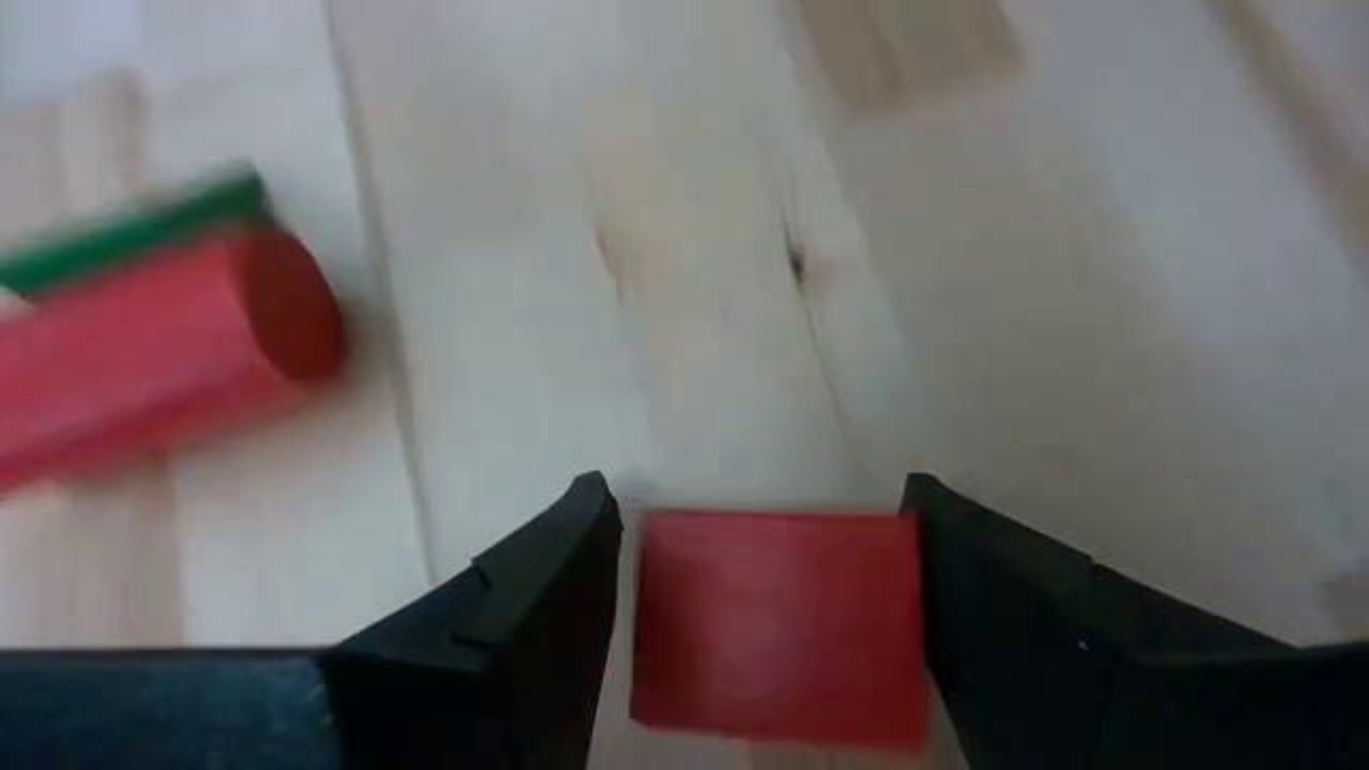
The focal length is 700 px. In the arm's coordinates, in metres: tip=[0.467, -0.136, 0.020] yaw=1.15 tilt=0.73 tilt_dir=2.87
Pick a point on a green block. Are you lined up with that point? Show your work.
Green block: pixel (69, 253)
Spot straight below the gripper: (755, 515)
Offset right in the picture ≈ -0.111 m
Offset up in the picture ≈ 0.041 m
Picture right, in the arm's axes = (cos(yaw), sin(yaw)) = (cos(1.15), sin(1.15)) = (0.408, 0.913)
Picture up, in the arm's axes = (-sin(yaw), cos(yaw)) = (-0.913, 0.408)
Move = offset right × picture right + offset up × picture up = -0.111 × (0.408, 0.913) + 0.041 × (-0.913, 0.408) = (-0.083, -0.085) m
Target = tip + move = (0.467, -0.136) + (-0.083, -0.085) = (0.384, -0.221) m
Distance to move = √((-0.083)² + (-0.085)²) = 0.119 m
Lined up (within 0.02 m)? 0.119 ≥ 0.02, so no
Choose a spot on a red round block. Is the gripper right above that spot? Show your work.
Red round block: pixel (187, 343)
Spot straight below the gripper: (755, 515)
Offset right in the picture ≈ -0.083 m
Offset up in the picture ≈ 0.022 m
Picture right, in the arm's axes = (cos(yaw), sin(yaw)) = (cos(1.15), sin(1.15)) = (0.408, 0.913)
Picture up, in the arm's axes = (-sin(yaw), cos(yaw)) = (-0.913, 0.408)
Move = offset right × picture right + offset up × picture up = -0.083 × (0.408, 0.913) + 0.022 × (-0.913, 0.408) = (-0.054, -0.067) m
Target = tip + move = (0.467, -0.136) + (-0.054, -0.067) = (0.413, -0.203) m
Distance to move = √((-0.054)² + (-0.067)²) = 0.086 m
Lined up (within 0.02 m)? 0.086 ≥ 0.02, so no
